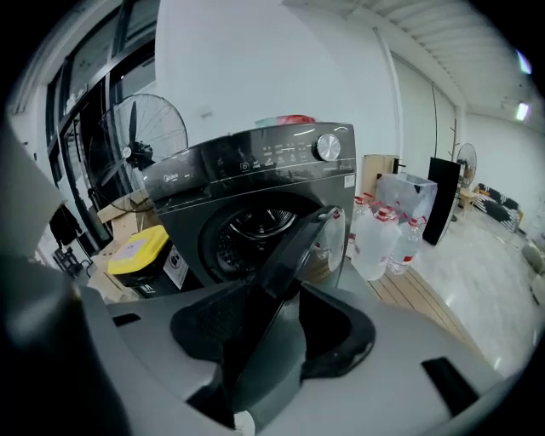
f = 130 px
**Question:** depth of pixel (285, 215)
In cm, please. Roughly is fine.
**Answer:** 34 cm, roughly.

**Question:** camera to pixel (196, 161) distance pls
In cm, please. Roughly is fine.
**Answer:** About 24 cm from the camera.

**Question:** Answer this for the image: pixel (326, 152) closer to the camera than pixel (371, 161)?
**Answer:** Yep

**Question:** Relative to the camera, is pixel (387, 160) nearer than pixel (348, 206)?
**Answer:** Nope

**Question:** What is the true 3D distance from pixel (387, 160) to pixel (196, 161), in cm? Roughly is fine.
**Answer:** 169 cm

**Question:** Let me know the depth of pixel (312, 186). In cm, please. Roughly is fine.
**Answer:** 30 cm.

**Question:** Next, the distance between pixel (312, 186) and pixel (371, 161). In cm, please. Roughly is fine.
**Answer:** I'd say 124 cm.

